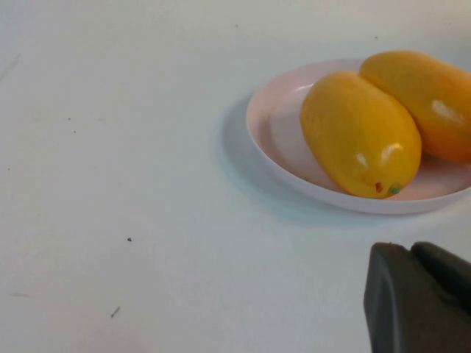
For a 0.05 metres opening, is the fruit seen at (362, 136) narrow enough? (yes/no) no
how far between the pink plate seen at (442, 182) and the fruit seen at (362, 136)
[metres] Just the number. 0.074
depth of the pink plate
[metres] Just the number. 0.294
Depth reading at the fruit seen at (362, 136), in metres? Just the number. 0.262
